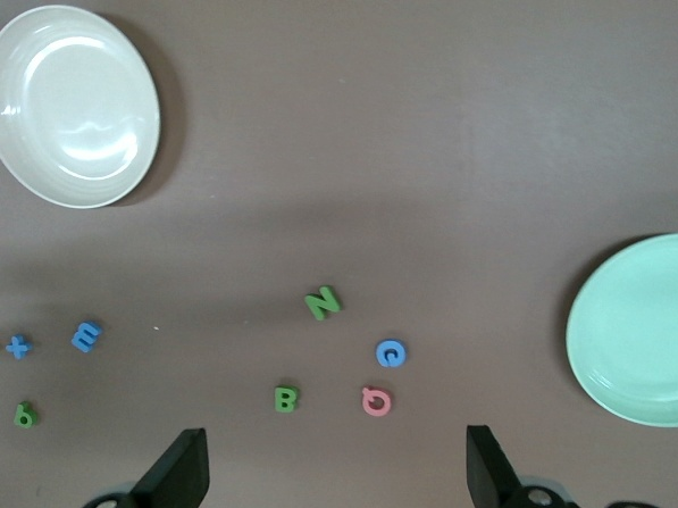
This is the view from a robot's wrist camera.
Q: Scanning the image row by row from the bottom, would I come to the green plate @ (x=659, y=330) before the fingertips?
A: no
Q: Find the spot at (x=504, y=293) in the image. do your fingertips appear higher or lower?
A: lower
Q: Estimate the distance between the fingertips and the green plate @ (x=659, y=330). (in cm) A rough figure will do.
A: 42 cm
